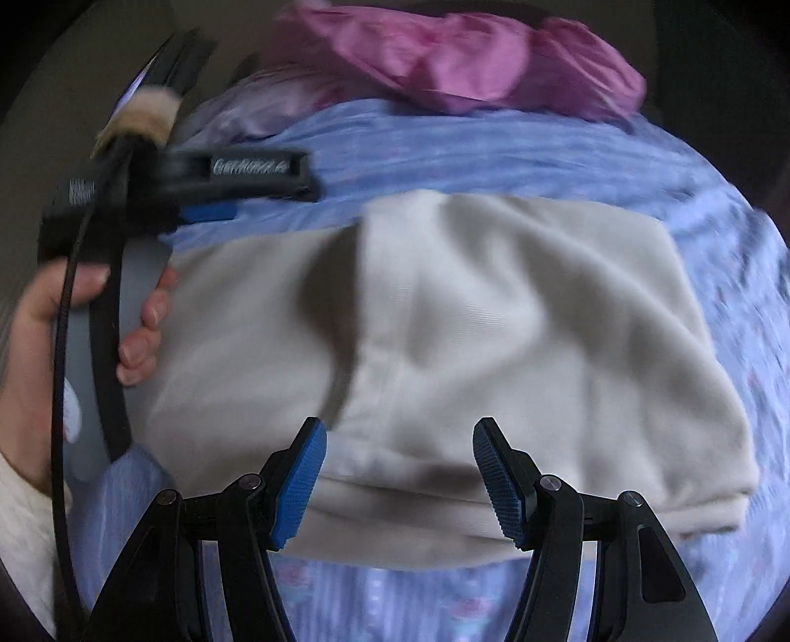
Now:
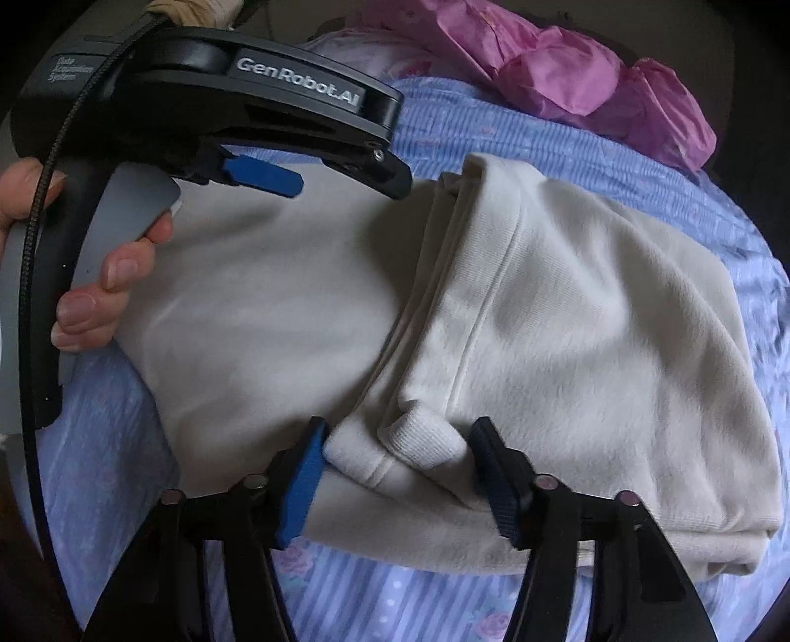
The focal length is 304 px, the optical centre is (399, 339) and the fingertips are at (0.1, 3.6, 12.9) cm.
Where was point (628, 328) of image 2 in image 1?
[544, 325]
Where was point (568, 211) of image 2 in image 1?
[467, 228]
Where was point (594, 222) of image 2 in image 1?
[493, 232]
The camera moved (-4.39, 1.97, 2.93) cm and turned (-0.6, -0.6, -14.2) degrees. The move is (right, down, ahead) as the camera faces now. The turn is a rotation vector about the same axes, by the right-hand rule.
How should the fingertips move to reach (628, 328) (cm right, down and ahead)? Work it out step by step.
Same point in image 1: (544, 325)
Lens distortion: too large to triangulate
Depth ~ 13.5 cm
Right of the camera ~ 12.8 cm
Down from the camera ~ -0.6 cm
From the fingertips = (right, down, depth) - fingertips = (12.8, -0.6, 13.5) - (0.1, 3.6, 12.9) = (12.7, -4.2, 0.6) cm
Between the fingers? no
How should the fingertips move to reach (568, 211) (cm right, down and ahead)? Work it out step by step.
Same point in image 1: (467, 228)
Lens distortion: too large to triangulate
Depth ~ 15.3 cm
Right of the camera ~ 10.3 cm
Down from the camera ~ -7.8 cm
From the fingertips = (right, down, depth) - fingertips = (10.3, -7.8, 15.3) - (0.1, 3.6, 12.9) = (10.2, -11.4, 2.4) cm
Between the fingers? no
